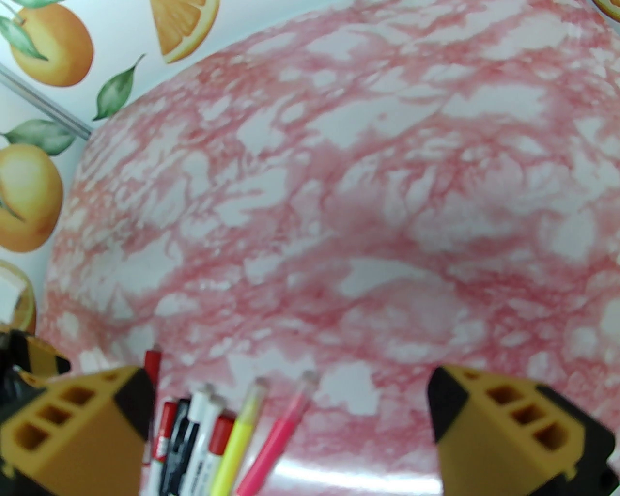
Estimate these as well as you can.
### Ignoring left-right and up-down, how far ahead of the fingers along the gripper's axis is the pink pen @ (285, 426)?
6.3 centimetres.

### How far to go forward till I'm level with the yellow pen @ (246, 422)?
7.3 centimetres.

### alignment move for the pink pen @ (285, 426)?
0.7 centimetres to the left, 13.9 centimetres down.

